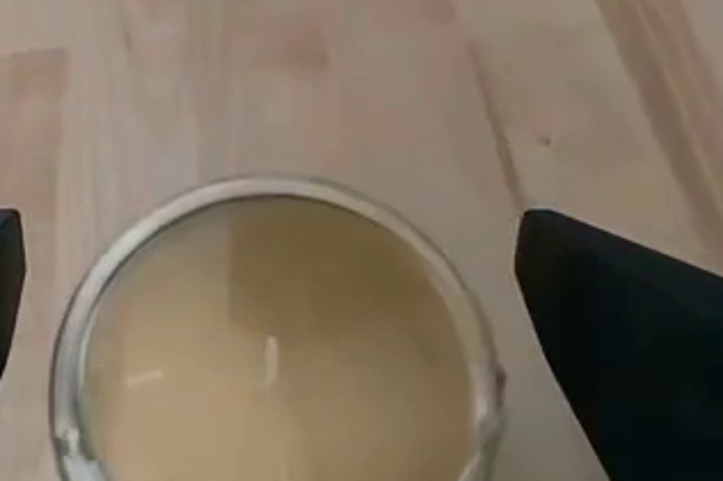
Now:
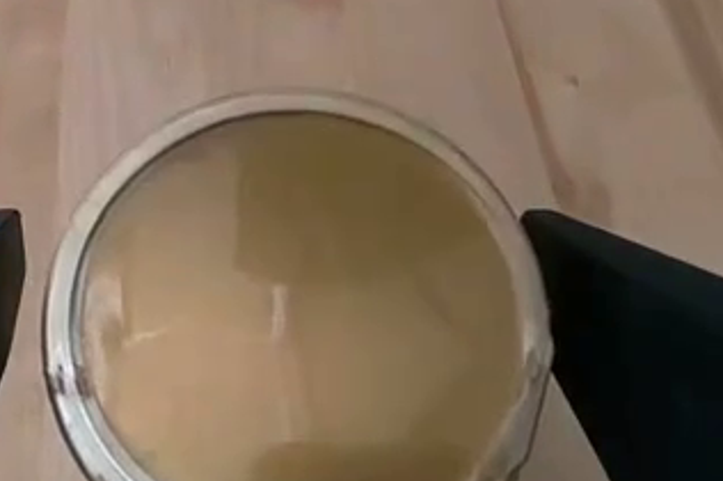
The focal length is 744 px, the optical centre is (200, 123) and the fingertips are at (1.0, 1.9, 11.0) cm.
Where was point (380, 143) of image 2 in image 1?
[352, 224]
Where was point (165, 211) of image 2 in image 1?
[162, 283]
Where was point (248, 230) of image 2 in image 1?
[238, 298]
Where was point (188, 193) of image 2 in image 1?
[184, 266]
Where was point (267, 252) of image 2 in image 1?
[256, 319]
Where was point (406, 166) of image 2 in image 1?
[374, 246]
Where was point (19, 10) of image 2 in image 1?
[22, 69]
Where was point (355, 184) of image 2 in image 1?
[328, 262]
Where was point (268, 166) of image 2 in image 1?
[257, 241]
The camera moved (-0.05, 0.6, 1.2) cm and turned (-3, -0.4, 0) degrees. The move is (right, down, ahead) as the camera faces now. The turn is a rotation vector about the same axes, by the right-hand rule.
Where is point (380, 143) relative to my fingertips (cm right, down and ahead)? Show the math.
Match in image 1: (352, 224)
Lens distortion: small
Without the rotation = (352, 224) rotated by (3, 0.4, 0) degrees = (357, 185)
Disparity in y = 185 - 143 = 42 px
Pixels from centre = 185 - 123 = 62 px
Depth = (focal length * move down - pixels from centre * move ahead) / disparity = (744 * 0.6 - 62 * 1.2) / 42 = (446.4 - 74.4) / 42 = 372 / 42 = 8.9 cm
Right of the camera = (x - centre x) * depth / focal length = (380 - 200) * 8.9 / 744 = 2.2 cm
Down from the camera = (y - centre y) * depth / focal length = (143 - 123) * 8.9 / 744 = 0.2 cm
Offset = (right, down, depth) - fingertips = (2.2, 0.2, 8.9) - (1.0, 1.9, 11.0) = (1.2, -1.7, -2.1) cm
Is that point where the fingertips would close? no
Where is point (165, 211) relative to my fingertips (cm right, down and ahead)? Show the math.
Match in image 1: (162, 283)
Lens distortion: small
Without the rotation = (162, 283) rotated by (3, 0.4, 0) degrees = (168, 243)
Disparity in y = 243 - 211 = 32 px
Pixels from centre = 243 - 123 = 120 px
Depth = (focal length * move down - pixels from centre * move ahead) / disparity = (744 * 0.6 - 120 * 1.2) / 32 = (446.4 - 144) / 32 = 302.4 / 32 = 9.4 cm
Right of the camera = (x - centre x) * depth / focal length = (165 - 200) * 9.4 / 744 = -0.4 cm
Down from the camera = (y - centre y) * depth / focal length = (211 - 123) * 9.4 / 744 = 1.1 cm
Offset = (right, down, depth) - fingertips = (-0.4, 1.1, 9.4) - (1.0, 1.9, 11.0) = (-1.4, -0.8, -1.6) cm
Is that point where the fingertips would close? maybe
